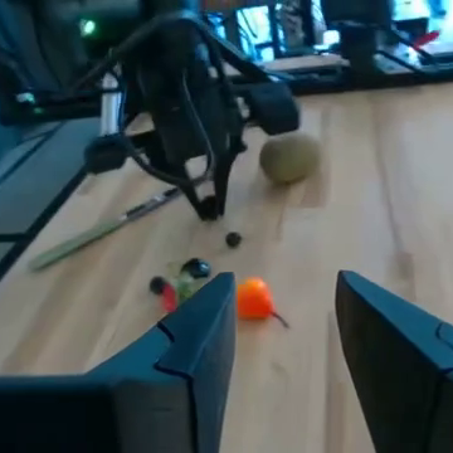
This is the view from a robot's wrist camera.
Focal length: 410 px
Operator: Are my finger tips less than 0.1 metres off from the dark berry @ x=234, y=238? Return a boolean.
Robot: false
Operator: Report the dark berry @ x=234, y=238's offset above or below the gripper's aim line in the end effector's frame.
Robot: 0.089 metres down
